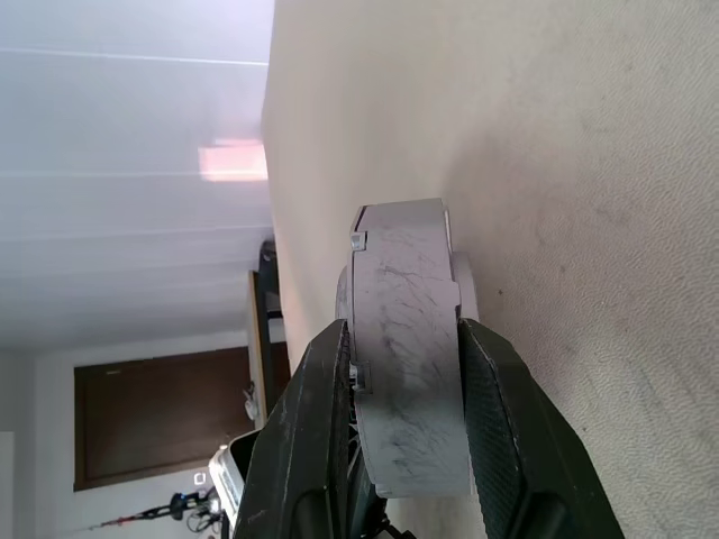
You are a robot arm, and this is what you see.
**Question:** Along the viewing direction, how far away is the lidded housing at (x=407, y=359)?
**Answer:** It's about 9.0cm away.

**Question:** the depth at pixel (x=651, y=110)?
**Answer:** 9.8cm.

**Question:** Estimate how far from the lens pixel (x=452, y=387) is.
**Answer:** Looks like 8.8cm.

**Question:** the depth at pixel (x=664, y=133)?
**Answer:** Its depth is about 9.6cm.

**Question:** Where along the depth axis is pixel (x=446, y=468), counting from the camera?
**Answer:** Approximately 9.5cm.

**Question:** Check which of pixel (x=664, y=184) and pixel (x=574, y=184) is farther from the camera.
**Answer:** Pixel (x=574, y=184) is further away.

